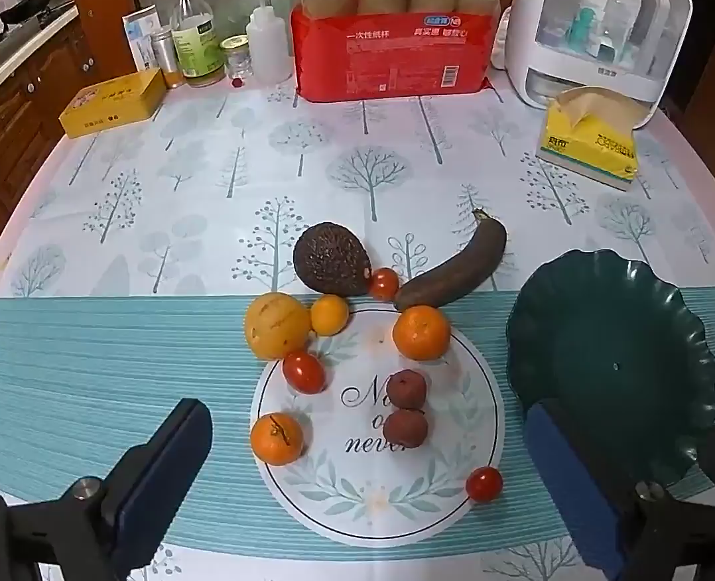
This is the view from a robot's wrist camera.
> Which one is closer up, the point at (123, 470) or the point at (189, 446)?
point at (123, 470)
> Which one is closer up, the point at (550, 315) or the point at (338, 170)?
point at (550, 315)
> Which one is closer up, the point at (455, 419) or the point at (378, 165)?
point at (455, 419)
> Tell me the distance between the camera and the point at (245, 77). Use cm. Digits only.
59.4
